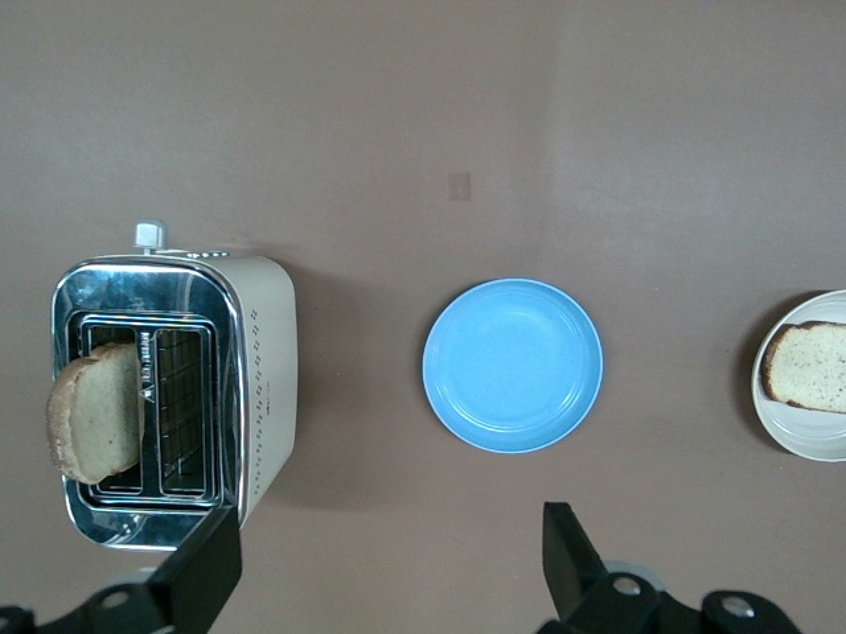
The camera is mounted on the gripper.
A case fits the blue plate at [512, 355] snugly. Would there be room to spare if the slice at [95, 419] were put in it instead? yes
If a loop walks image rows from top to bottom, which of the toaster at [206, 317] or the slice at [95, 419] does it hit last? the slice
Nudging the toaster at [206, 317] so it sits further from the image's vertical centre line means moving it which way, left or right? left
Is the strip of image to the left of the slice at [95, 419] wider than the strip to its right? no
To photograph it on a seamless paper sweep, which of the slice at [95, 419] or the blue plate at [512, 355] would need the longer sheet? the blue plate
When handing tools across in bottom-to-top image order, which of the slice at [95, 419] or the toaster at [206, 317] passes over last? the toaster
